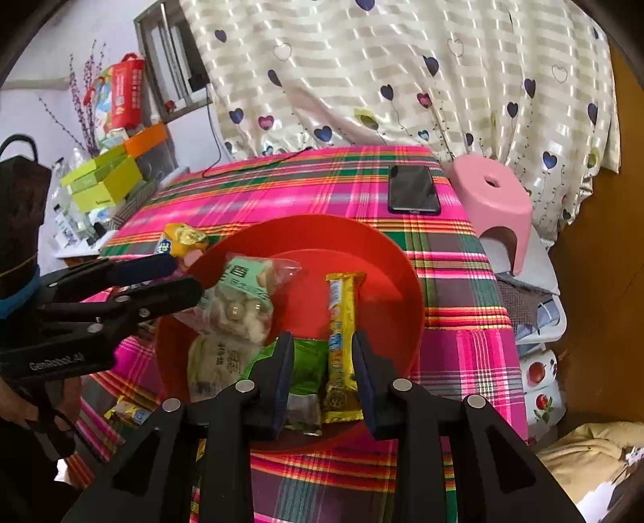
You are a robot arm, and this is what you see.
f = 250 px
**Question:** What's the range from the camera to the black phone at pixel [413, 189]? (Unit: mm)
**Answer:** It's about 343 mm away.

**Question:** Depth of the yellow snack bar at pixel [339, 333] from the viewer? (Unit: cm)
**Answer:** That's 17.3 cm.

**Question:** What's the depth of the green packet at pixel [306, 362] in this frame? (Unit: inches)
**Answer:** It's roughly 6.4 in from the lens.

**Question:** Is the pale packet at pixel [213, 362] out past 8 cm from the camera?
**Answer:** Yes.

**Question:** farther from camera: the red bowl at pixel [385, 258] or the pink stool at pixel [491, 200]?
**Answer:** The pink stool lies farther out.

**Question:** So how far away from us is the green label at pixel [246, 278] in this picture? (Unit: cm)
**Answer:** It's roughly 18.3 cm from the lens.

